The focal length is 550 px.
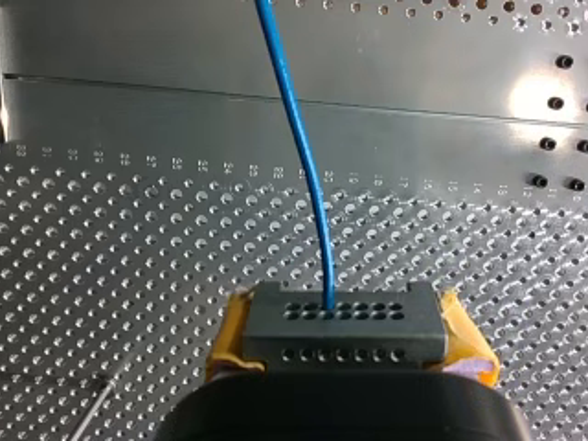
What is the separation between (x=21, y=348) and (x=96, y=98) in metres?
0.232

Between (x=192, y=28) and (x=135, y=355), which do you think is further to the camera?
(x=135, y=355)

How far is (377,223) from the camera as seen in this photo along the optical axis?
17.60 inches

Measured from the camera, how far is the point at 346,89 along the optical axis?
1.375 feet

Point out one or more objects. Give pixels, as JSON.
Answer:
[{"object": "blue cable", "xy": [300, 146]}]

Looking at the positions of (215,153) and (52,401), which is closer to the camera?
(215,153)

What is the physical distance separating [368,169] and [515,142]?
0.380ft

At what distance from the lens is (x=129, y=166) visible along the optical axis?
44.7cm

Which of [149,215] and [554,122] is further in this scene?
[149,215]

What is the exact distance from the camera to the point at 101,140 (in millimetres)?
442

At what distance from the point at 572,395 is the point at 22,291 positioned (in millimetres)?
489

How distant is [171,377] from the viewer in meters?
0.499

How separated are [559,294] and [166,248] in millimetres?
333

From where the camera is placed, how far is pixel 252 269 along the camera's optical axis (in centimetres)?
46.6

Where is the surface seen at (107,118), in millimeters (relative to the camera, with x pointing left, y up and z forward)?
(142, 78, 437)

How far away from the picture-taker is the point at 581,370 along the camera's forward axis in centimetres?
47.4

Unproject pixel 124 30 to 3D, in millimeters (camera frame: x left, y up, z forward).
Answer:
(123, 138, 418)

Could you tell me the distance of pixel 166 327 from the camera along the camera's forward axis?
1.593 ft
